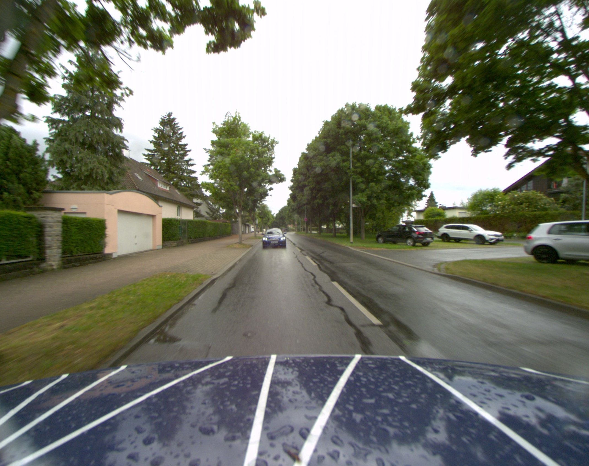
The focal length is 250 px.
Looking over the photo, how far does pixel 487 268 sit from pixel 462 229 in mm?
16262

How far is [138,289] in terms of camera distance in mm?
6173

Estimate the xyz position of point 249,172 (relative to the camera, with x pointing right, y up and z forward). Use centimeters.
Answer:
(-351, 459, 1874)

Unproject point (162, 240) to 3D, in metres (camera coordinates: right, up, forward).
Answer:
(-9.65, -0.53, 17.38)

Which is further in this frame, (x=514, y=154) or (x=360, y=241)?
(x=360, y=241)

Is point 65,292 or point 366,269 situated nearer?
point 65,292

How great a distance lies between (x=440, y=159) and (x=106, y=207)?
14.1 metres

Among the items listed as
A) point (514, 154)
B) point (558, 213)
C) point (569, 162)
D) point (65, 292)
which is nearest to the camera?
point (65, 292)

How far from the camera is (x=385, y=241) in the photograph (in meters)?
20.3

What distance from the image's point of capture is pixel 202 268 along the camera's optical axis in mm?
9556

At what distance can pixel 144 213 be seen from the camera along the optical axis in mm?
14438

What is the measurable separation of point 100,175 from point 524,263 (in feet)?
74.9

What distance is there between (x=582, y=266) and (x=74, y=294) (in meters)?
15.1

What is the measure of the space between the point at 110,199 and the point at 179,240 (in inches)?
310

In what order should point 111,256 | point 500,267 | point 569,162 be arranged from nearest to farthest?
point 569,162 < point 500,267 < point 111,256

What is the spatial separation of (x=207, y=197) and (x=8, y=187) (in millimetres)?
39026

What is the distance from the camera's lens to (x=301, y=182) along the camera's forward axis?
30706mm

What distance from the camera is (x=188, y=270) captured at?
8910 millimetres

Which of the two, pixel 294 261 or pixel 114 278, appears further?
pixel 294 261

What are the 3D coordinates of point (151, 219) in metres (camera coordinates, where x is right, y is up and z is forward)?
(-9.72, 0.89, 16.11)

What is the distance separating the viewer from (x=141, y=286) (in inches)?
254

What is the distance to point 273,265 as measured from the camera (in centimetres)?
1045

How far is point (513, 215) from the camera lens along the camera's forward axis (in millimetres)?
30529
